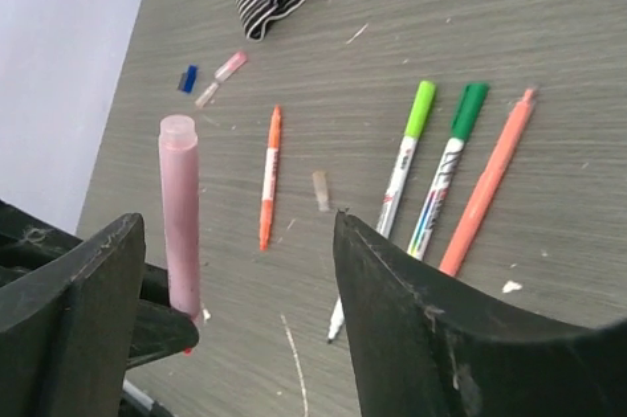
Suppose the robot spins its wrist half a turn around the camera's viewing axis. Would the pink pen at (176, 142) then appear right or left of the lime-green cap at (424, 95)?
right
Which way does the lime-green cap at (424, 95) slide in the picture if it's pulled away from the pink pen at (176, 142), left or right?
right
